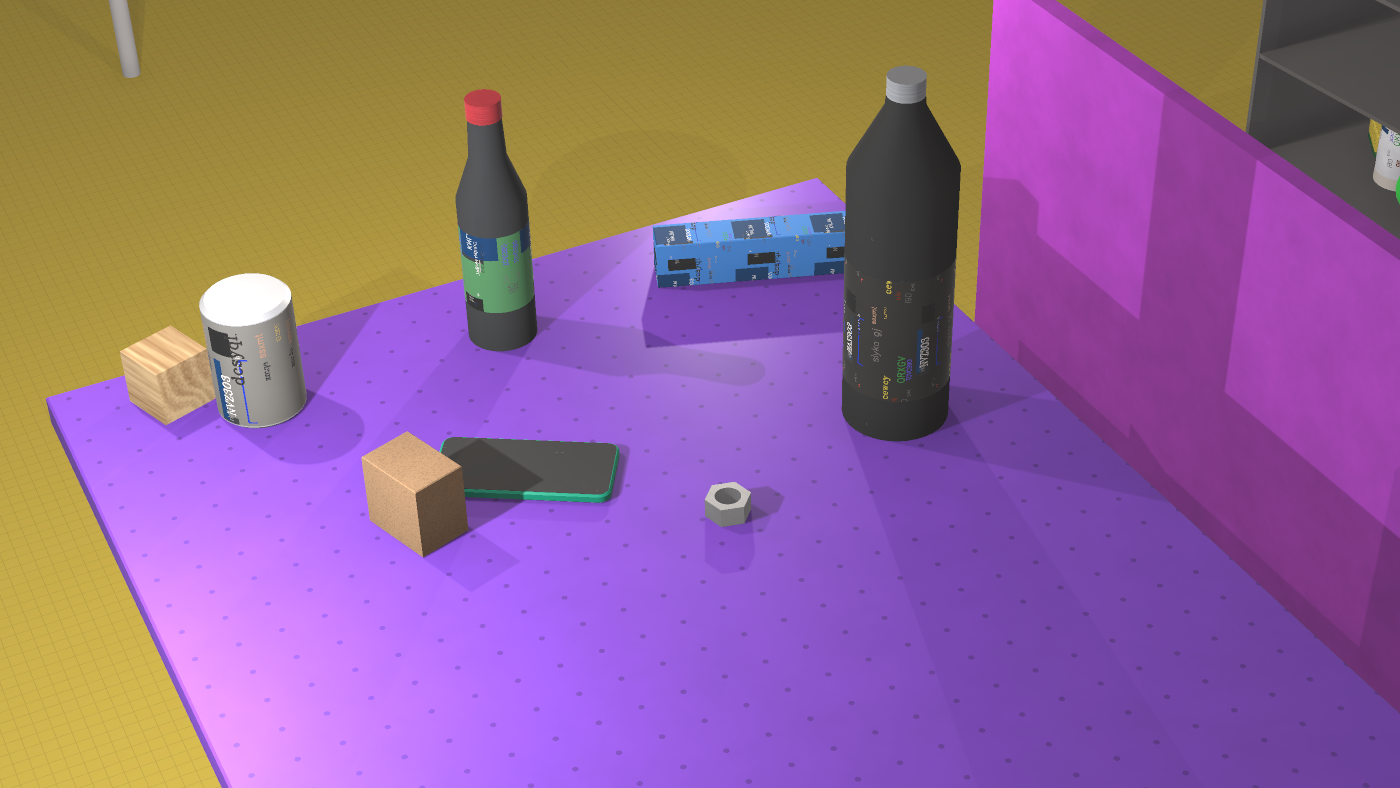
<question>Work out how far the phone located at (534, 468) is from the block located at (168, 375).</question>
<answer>Approx. 0.32 m</answer>
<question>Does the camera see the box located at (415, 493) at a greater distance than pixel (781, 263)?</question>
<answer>No</answer>
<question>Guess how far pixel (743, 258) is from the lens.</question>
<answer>Approx. 2.04 m</answer>
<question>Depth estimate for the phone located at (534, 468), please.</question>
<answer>Approx. 1.83 m</answer>
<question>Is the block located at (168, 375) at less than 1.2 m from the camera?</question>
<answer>No</answer>
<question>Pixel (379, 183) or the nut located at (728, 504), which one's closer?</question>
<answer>The nut located at (728, 504)</answer>
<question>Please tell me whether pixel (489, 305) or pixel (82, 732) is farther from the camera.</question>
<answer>Pixel (82, 732)</answer>
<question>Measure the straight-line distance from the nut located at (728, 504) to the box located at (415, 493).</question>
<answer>Approx. 0.24 m</answer>
